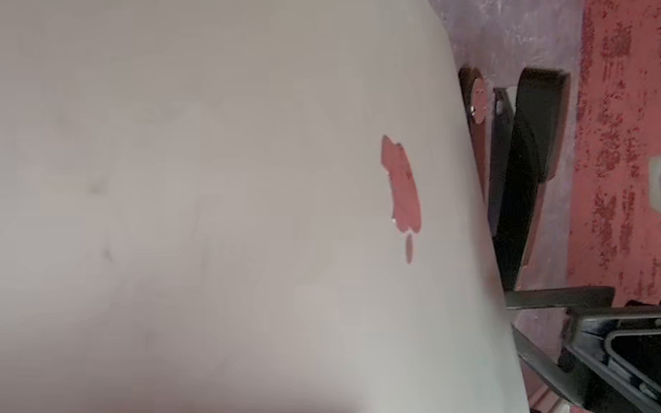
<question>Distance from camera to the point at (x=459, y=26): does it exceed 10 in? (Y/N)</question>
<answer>Y</answer>
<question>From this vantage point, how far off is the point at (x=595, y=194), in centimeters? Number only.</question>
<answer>73.9</answer>
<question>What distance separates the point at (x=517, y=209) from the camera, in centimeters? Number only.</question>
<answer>34.1</answer>
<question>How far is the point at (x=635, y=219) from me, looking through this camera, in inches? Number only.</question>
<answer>28.1</answer>
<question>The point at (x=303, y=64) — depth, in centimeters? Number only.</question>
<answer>9.7</answer>
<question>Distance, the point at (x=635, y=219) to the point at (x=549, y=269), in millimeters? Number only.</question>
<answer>186</answer>
